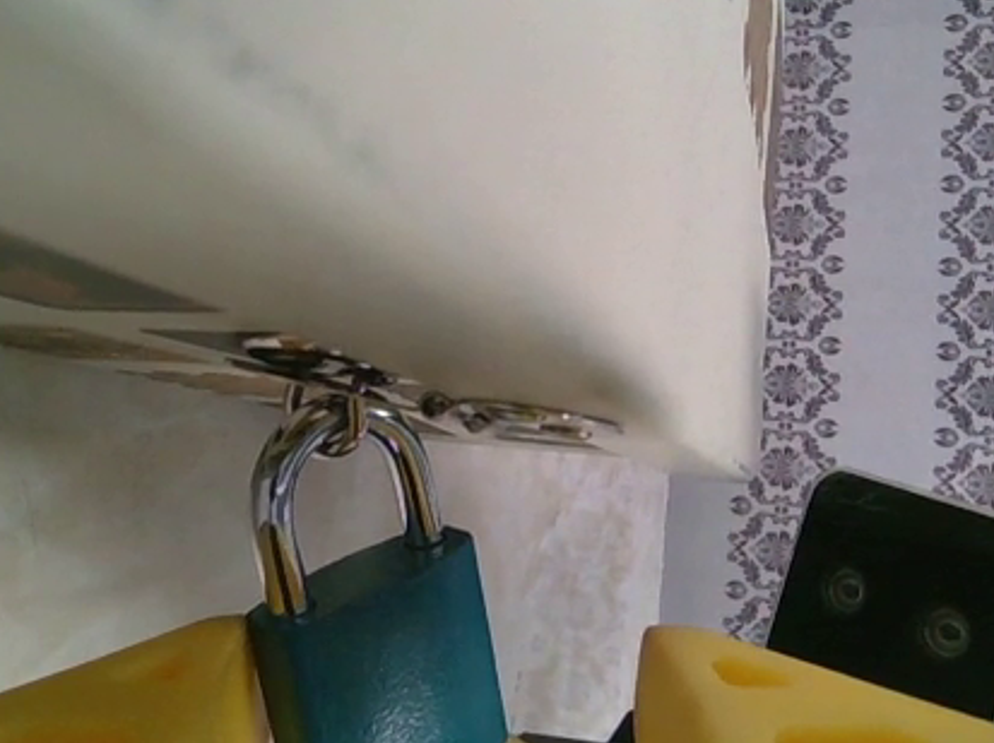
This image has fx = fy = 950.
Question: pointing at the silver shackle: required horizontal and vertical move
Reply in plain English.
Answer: Go 1.7 centimetres to the left and 1.7 centimetres up.

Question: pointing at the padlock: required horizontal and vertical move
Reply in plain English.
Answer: Adjust 0.8 centimetres to the left and 0.5 centimetres up.

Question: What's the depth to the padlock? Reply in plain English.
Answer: Around 8.9 centimetres.

